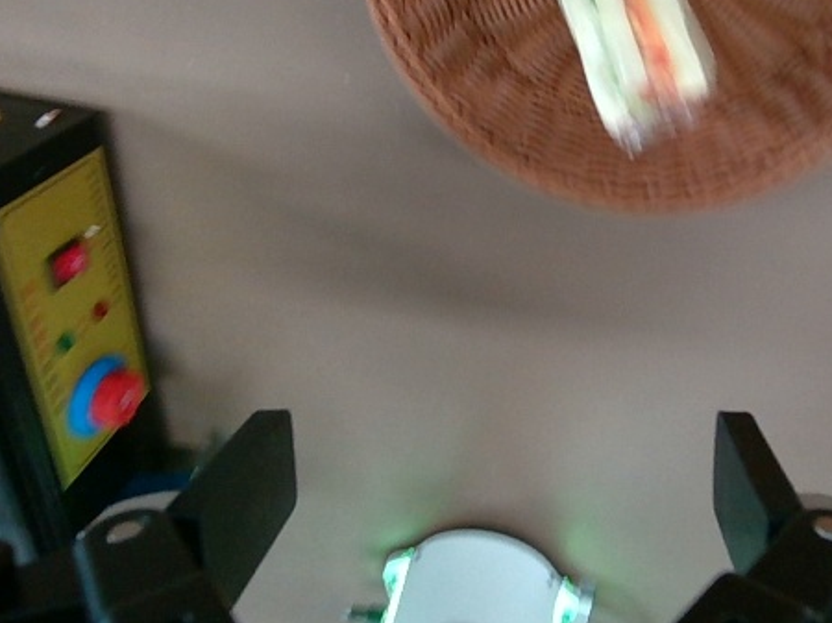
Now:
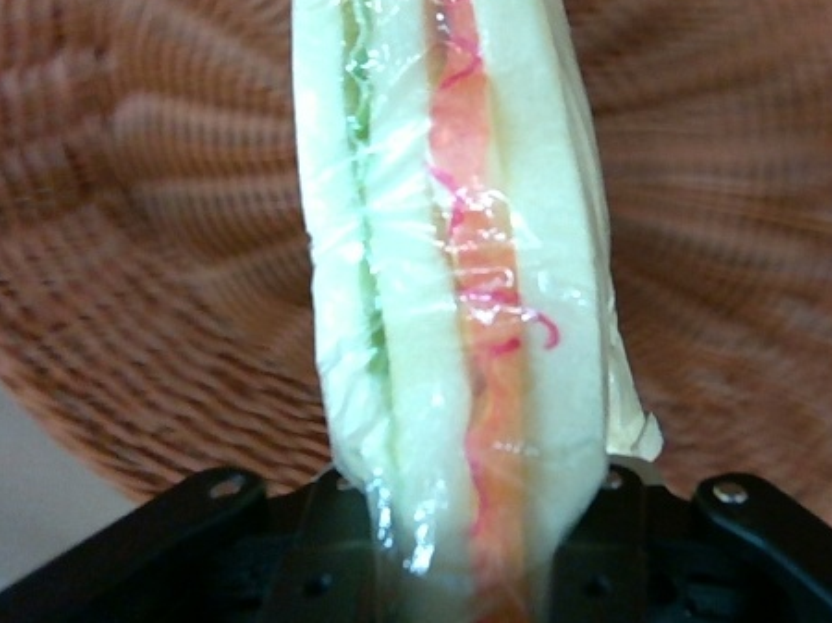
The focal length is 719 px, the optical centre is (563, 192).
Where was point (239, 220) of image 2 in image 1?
[532, 14]
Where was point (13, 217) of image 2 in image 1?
[429, 31]
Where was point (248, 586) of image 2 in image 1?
on the gripper
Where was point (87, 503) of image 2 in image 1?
[459, 241]
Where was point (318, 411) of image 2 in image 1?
[595, 120]
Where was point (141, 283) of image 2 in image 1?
[487, 65]
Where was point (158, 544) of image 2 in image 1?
on the gripper
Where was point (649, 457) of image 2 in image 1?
on the gripper
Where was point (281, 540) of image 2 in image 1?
on the gripper
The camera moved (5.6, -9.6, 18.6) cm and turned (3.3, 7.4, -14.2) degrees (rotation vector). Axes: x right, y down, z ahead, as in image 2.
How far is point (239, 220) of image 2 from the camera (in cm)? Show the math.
Same point in image 1: (532, 14)
Lens distortion: small
With the camera's turn undone = (532, 14) rotated by (-3.3, -7.4, 14.2) degrees = (480, 42)
Parallax in x = 480 − 239 = 241 px
Pixels from centre = 480 − 563 = -83 px
Depth = (focal length × move right − pixels from centre × move ahead) ÷ parallax = (719 × 5.6 − (-83) × 18.6) ÷ 241 = (4026.4 − (-1543.8)) ÷ 241 = 5570.2 ÷ 241 = 23.1 cm
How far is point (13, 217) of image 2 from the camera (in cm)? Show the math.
Same point in image 1: (429, 31)
Lens distortion: small
With the camera's turn undone = (429, 31) rotated by (-3.3, -7.4, 14.2) degrees = (373, 30)
Parallax in x = 373 − 13 = 360 px
Pixels from centre = 373 − 563 = -190 px
Depth = (focal length × move right − pixels from centre × move ahead) ÷ parallax = (719 × 5.6 − (-190) × 18.6) ÷ 360 = (4026.4 − (-3534)) ÷ 360 = 7560.4 ÷ 360 = 21.0 cm
